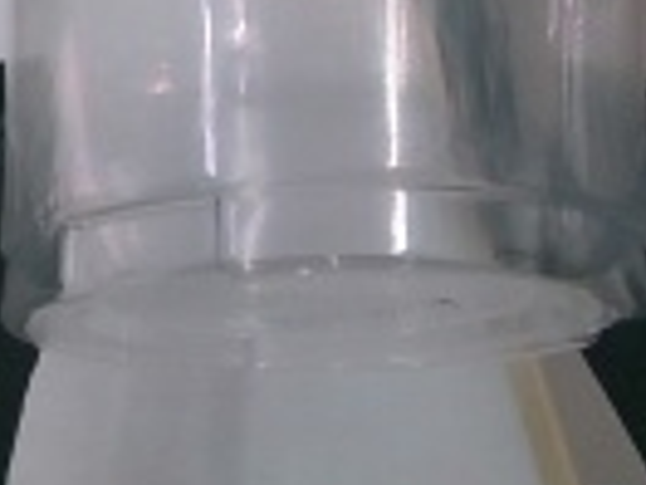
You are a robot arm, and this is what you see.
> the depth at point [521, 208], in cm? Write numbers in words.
eight centimetres
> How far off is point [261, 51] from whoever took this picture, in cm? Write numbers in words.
seven centimetres
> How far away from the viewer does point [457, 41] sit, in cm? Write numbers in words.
eight centimetres
